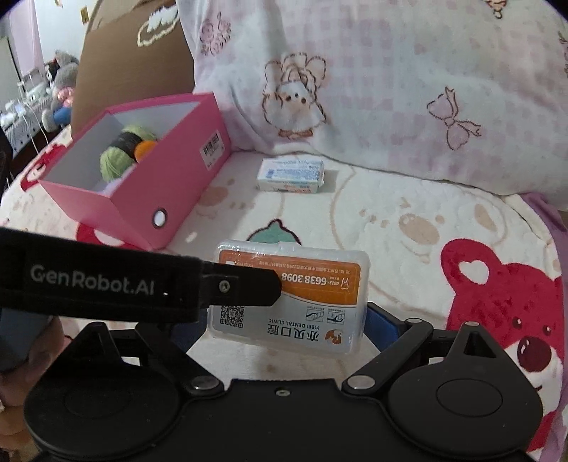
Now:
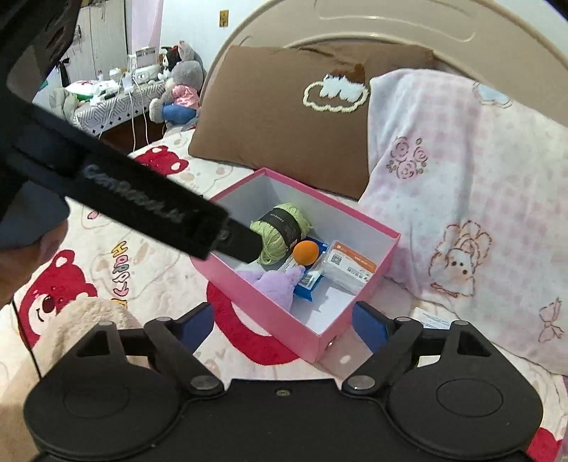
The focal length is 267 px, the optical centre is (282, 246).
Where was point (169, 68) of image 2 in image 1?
[54, 80]
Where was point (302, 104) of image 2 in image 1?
[138, 46]
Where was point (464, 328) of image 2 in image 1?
on the gripper
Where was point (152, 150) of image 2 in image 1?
[45, 152]
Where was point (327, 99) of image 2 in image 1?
[153, 31]
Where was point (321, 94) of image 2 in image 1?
[148, 30]
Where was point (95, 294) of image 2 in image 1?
hidden
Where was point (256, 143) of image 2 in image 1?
[112, 98]
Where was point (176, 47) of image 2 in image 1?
[55, 59]
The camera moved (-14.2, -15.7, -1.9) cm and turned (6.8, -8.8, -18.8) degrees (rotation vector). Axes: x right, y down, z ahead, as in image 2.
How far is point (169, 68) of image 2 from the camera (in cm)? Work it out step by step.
Same point in image 1: (54, 80)
Lens distortion: too large to triangulate
Estimated depth ≈ 104.0 cm
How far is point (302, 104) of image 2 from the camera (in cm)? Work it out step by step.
Same point in image 1: (138, 46)
Lens distortion: too large to triangulate
Estimated depth ≈ 49.4 cm
